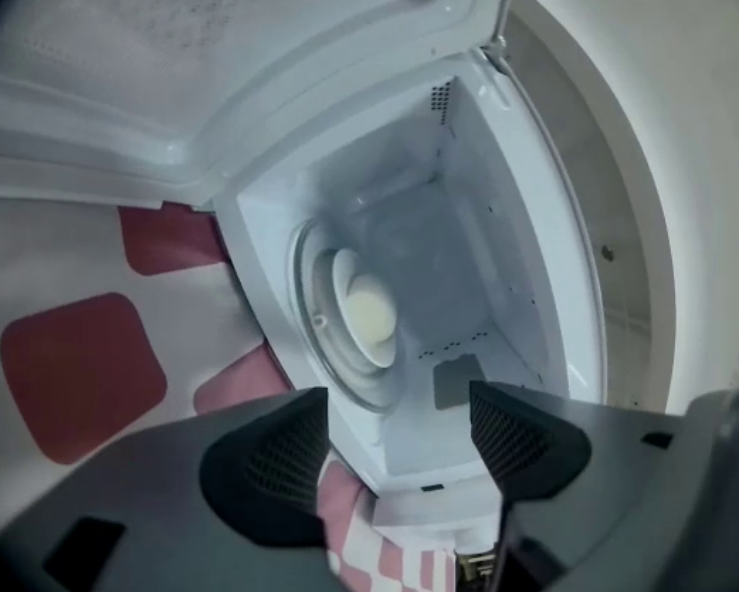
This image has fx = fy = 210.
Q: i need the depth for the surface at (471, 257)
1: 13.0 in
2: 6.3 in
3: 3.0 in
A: 1
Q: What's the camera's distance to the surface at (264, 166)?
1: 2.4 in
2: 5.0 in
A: 2
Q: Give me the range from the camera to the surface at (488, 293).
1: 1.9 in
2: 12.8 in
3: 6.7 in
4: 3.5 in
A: 2
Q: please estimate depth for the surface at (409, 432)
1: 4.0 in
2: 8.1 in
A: 2
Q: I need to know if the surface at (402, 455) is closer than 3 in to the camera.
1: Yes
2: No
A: 2
